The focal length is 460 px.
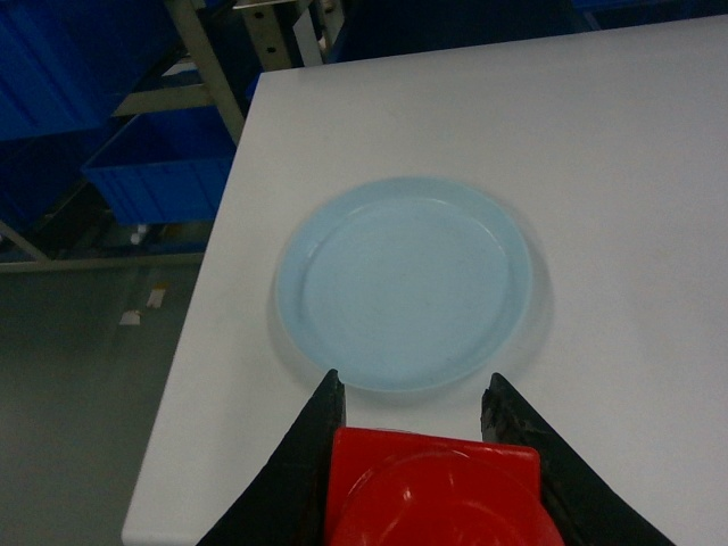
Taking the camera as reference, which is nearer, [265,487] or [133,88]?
[265,487]

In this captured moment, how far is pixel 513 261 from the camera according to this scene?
0.328 m

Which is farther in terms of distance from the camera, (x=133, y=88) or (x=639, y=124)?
(x=133, y=88)

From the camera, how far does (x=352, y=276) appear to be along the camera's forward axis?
0.346m

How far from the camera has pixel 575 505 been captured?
0.063 metres

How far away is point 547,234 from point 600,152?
10.6 centimetres

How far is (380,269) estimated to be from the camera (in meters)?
0.347

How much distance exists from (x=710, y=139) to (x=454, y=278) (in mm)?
257

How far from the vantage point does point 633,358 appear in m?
0.280

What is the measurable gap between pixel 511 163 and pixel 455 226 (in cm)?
9.0

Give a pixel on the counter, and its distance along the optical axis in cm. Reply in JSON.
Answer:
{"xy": [637, 149], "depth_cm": 38.2}

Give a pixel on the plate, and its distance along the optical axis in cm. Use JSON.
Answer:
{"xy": [404, 279], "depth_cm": 33.9}

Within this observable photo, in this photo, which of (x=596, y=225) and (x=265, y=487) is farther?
(x=596, y=225)

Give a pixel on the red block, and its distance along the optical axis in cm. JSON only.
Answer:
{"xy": [439, 490], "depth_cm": 6.2}

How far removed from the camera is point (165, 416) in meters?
0.307

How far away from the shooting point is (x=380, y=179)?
16.05 inches

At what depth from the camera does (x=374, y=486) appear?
6.2 centimetres

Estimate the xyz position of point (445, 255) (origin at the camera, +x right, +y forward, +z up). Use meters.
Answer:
(0.058, 0.344, 0.020)

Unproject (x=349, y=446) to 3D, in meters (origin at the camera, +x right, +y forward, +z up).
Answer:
(-0.003, 0.069, -0.025)

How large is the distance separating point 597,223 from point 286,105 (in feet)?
1.130
